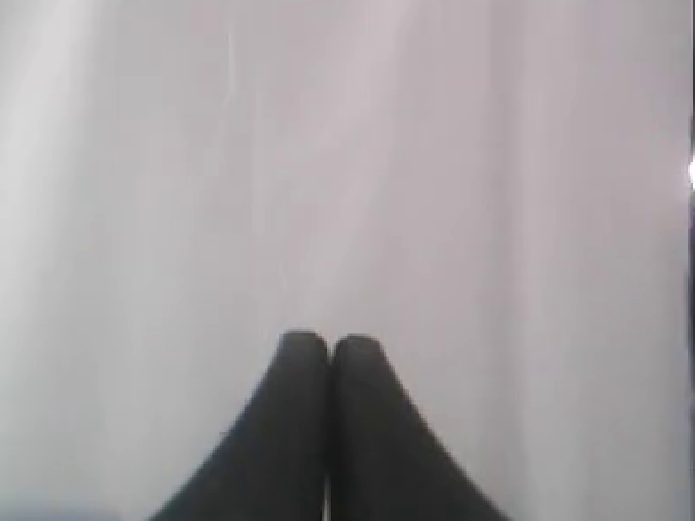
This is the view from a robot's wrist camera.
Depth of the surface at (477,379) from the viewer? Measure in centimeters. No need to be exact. approx. 73 centimeters
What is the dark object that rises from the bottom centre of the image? It appears to be the pair of dark fingers of the gripper.
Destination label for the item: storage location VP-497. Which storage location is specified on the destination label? VP-497
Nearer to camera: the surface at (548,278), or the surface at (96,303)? the surface at (96,303)
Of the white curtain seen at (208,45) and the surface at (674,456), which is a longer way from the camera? the surface at (674,456)
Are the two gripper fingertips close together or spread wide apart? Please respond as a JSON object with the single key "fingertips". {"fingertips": "close together"}
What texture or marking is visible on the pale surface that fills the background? Soft vertical folds
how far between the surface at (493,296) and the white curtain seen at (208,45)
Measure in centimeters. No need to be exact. approx. 31 centimeters
